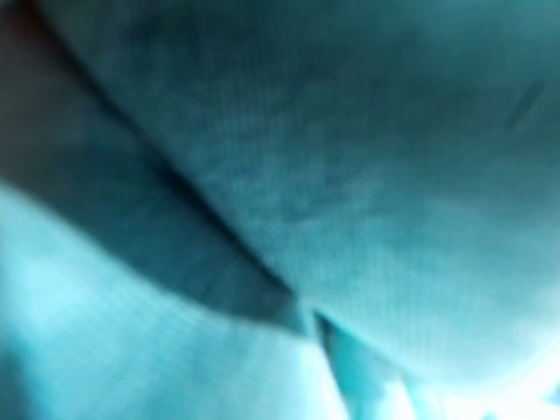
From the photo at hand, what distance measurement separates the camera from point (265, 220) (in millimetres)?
81

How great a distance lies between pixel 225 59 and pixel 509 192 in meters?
0.078

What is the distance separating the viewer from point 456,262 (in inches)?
3.05

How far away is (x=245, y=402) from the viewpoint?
0.072 meters

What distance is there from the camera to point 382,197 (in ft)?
0.240

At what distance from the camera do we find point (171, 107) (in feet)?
0.248

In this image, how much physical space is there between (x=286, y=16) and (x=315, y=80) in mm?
16

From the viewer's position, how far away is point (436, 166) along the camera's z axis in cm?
6.8

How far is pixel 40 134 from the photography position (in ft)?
0.239

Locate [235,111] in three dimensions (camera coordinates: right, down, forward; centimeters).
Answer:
(-1.3, -2.9, 7.2)

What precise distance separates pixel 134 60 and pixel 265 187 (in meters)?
0.048

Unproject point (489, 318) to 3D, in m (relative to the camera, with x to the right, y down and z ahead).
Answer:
(0.062, 0.029, 0.083)

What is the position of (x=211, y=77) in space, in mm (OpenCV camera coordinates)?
(-19, -37, 70)

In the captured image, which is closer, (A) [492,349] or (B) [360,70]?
(B) [360,70]

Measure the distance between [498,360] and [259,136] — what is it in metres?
0.107

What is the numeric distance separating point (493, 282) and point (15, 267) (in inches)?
4.91

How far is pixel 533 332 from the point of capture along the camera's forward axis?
84 mm

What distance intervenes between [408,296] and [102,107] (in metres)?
0.107

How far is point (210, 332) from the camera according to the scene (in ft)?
0.243
